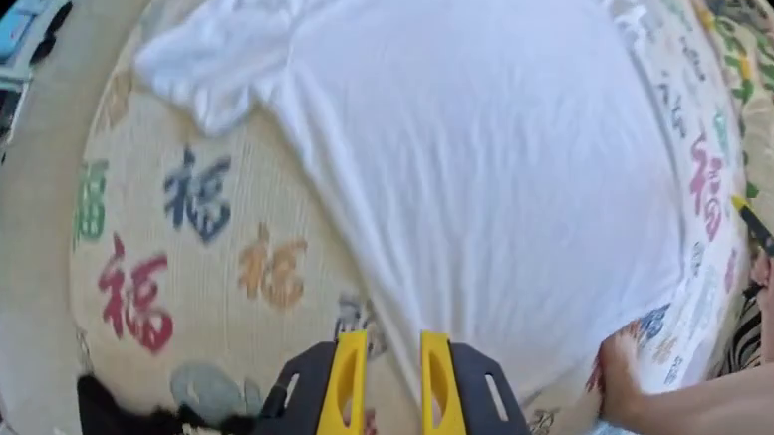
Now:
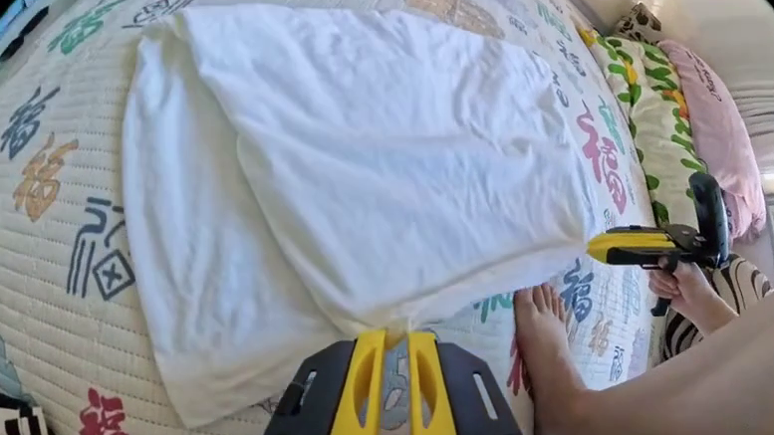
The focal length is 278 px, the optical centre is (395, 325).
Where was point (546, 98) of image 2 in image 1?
[667, 139]
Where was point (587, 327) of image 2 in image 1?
[654, 344]
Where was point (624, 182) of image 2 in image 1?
[722, 203]
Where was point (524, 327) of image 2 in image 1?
[607, 348]
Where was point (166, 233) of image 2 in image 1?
[407, 329]
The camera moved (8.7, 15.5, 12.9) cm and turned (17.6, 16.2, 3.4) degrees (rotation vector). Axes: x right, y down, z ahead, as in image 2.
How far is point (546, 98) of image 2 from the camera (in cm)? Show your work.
Match in image 1: (667, 139)
Lens distortion: too large to triangulate
Depth ≈ 33.1 cm
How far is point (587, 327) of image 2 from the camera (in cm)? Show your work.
Match in image 1: (654, 344)
Lens distortion: too large to triangulate
Depth ≈ 39.5 cm
